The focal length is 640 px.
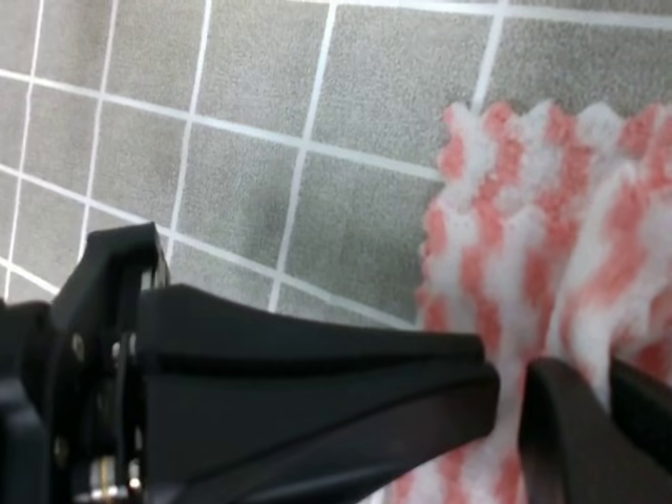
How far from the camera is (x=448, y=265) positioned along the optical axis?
15.2 cm

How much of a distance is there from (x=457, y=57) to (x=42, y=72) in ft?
0.583

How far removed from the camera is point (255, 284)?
0.638ft

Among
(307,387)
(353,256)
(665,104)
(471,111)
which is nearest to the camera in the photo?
(307,387)

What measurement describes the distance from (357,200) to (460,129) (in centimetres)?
3.3

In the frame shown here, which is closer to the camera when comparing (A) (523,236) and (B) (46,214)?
(A) (523,236)

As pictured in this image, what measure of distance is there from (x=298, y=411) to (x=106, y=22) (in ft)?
0.608

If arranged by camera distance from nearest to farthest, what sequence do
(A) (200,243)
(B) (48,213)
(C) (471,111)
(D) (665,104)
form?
(D) (665,104) → (C) (471,111) → (A) (200,243) → (B) (48,213)

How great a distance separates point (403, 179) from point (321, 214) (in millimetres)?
27

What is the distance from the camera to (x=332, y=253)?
17.7 centimetres

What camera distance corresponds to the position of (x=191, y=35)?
0.206m

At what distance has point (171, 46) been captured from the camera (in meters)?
0.211

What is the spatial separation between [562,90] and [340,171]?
0.059 meters

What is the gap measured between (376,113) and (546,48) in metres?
0.044

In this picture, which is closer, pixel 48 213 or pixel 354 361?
pixel 354 361

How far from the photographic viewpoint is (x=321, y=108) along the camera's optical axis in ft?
0.583

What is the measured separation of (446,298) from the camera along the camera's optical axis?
5.97 inches

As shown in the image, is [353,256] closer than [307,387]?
No

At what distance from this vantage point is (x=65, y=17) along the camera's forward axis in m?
0.244

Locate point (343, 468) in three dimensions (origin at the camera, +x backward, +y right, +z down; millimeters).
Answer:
(-104, 3, 32)

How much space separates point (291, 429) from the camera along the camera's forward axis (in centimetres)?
9.8

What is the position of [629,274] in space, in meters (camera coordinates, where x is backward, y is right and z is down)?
(-0.119, 0.056, 0.001)

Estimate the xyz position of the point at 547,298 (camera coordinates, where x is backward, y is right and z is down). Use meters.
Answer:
(-0.132, 0.046, 0.006)
